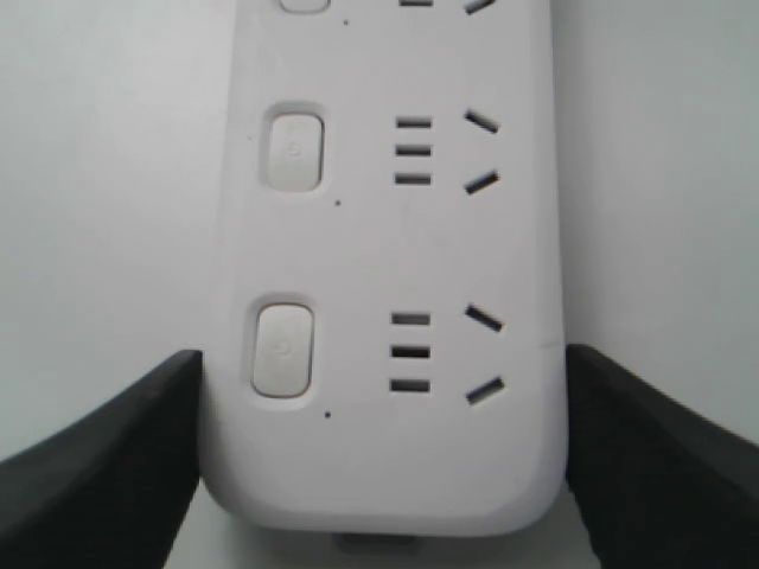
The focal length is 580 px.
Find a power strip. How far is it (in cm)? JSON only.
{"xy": [383, 397], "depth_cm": 10.1}
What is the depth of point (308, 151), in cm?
11.2
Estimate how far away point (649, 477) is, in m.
0.087
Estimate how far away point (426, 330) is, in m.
0.103
